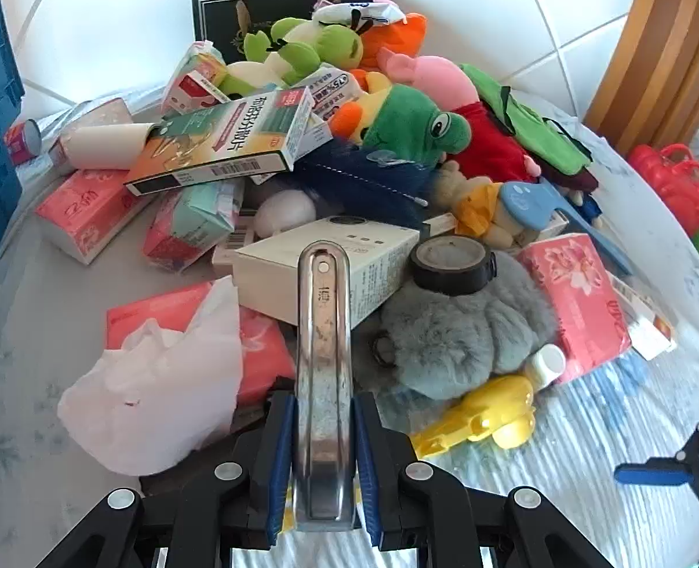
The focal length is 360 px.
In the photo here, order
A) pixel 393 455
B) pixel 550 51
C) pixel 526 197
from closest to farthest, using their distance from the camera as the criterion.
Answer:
pixel 393 455
pixel 526 197
pixel 550 51

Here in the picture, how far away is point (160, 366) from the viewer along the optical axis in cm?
15.6

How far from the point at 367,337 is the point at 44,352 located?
0.275m

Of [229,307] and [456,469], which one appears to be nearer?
[229,307]

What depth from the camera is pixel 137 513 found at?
2.22 inches

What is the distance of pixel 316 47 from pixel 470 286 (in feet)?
0.981

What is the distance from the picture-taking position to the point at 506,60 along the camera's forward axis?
0.645m

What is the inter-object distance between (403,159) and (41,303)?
0.355m

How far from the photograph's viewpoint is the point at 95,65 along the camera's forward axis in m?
0.453

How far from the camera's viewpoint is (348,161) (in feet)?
0.918

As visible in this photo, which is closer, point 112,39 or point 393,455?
point 393,455

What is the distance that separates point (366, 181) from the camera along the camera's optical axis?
0.280m

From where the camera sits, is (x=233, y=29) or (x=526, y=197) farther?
(x=233, y=29)

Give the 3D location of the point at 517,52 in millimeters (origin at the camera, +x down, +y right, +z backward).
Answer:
(-533, 389, -627)

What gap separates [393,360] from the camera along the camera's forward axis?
22.7cm

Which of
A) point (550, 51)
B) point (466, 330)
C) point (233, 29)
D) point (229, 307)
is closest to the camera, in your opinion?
point (229, 307)

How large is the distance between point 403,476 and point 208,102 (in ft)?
1.147

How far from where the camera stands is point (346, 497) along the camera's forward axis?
0.318 ft

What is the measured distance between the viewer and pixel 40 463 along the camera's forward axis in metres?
0.169

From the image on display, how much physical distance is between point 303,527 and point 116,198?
31.6cm

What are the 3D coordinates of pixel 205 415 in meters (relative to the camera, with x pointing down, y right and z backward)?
(0.071, -0.077, -0.173)

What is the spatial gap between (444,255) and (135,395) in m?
0.202

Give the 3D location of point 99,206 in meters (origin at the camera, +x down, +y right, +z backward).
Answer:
(-0.076, -0.224, -0.263)
